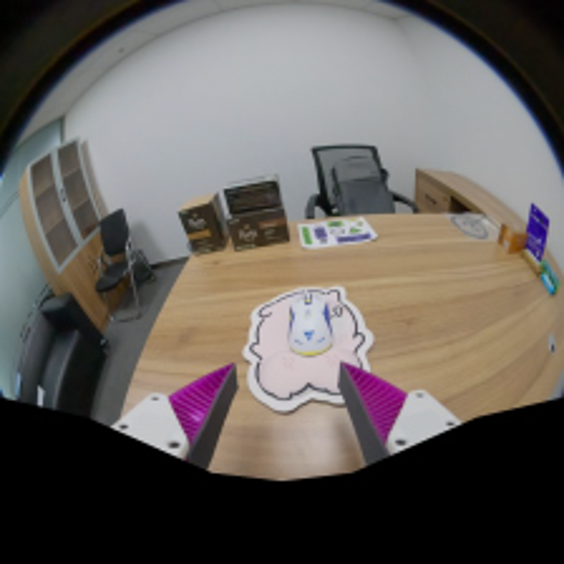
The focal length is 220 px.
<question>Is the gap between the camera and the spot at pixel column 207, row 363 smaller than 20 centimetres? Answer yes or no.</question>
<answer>No</answer>
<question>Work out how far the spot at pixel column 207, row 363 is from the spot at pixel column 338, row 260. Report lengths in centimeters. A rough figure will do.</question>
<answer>They're about 34 centimetres apart.</answer>
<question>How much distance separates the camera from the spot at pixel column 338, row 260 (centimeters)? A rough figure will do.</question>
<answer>Around 48 centimetres.</answer>
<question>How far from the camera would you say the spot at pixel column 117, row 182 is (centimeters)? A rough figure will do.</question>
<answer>Estimated at 154 centimetres.</answer>
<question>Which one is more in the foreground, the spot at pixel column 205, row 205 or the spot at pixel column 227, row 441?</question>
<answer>I'd say the spot at pixel column 227, row 441.</answer>
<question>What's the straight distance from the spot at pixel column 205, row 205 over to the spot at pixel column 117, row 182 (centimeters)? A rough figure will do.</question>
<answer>I get 194 centimetres.</answer>
